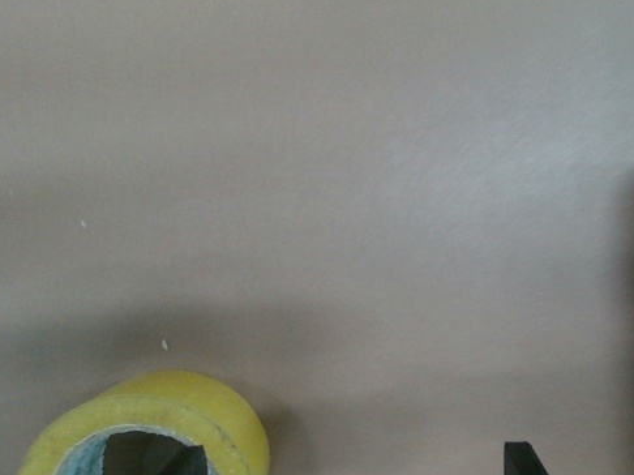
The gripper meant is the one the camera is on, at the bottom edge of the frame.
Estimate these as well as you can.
1. What distance separates the tape from the camera?
It's about 8.9 inches away.
2. Determine whether the gripper is lined up with the tape to a tolerance of 1 inch.
No
